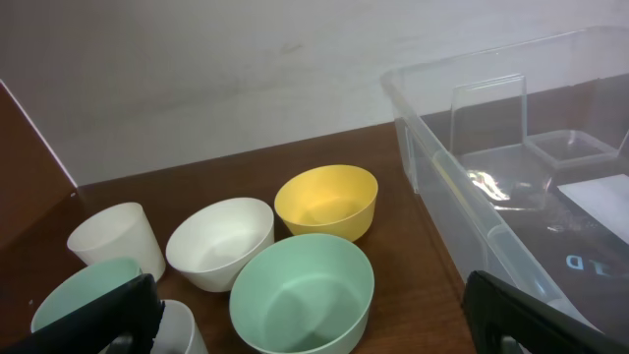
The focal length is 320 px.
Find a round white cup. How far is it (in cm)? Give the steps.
Pixel: (223, 235)
Endpoints: (187, 277), (257, 200)
Size in the image = sqrt((257 - 187)**2 + (277 - 200)**2) = 104 px
Actual size ~ 11.6 cm
Depth = focal length * actual size / size in the image = 320 * 11.6 / 104 = 35.7 cm
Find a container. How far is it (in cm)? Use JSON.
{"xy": [512, 123], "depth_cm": 43.9}
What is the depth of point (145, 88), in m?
0.586
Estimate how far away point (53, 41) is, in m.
0.549
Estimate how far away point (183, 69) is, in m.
0.568
